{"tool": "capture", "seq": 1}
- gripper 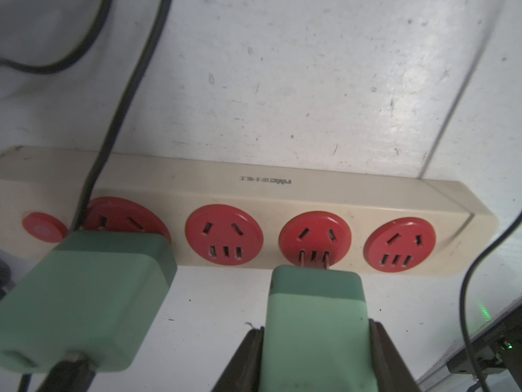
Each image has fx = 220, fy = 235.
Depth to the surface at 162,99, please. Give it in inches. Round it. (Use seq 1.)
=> 4 inches.
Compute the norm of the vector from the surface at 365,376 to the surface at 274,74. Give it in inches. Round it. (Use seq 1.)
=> Close to 4 inches.
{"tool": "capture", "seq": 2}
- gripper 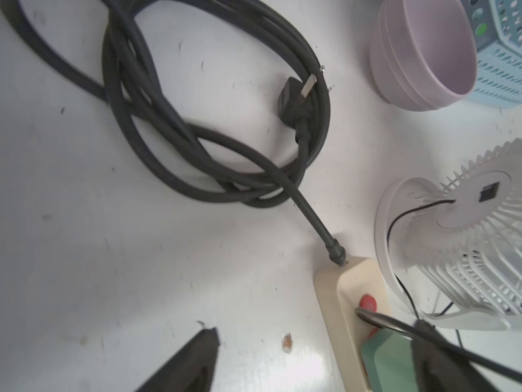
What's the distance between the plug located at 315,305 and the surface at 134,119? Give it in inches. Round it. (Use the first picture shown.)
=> They're about 5 inches apart.
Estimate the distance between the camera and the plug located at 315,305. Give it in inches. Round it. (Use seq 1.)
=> 3 inches or so.
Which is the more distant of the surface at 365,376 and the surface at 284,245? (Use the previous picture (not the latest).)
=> It would be the surface at 284,245.
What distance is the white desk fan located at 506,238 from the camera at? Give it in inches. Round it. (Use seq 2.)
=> It's 5 inches away.
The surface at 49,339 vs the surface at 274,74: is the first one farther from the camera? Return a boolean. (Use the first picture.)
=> False
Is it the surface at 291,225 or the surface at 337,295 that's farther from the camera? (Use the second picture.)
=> the surface at 291,225
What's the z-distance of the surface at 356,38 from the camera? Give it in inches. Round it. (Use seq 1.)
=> 3 inches.
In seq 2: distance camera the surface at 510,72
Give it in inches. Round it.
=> 10 inches, roughly.
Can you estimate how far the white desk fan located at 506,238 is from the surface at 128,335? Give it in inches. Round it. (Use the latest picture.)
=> It comes to 9 inches.
